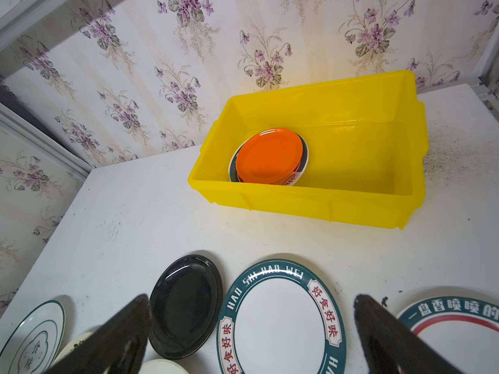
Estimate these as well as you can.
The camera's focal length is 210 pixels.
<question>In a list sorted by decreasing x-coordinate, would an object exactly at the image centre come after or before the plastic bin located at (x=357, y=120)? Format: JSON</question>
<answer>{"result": "after"}</answer>
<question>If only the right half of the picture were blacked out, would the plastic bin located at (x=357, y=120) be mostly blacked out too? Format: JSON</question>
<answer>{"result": "yes"}</answer>
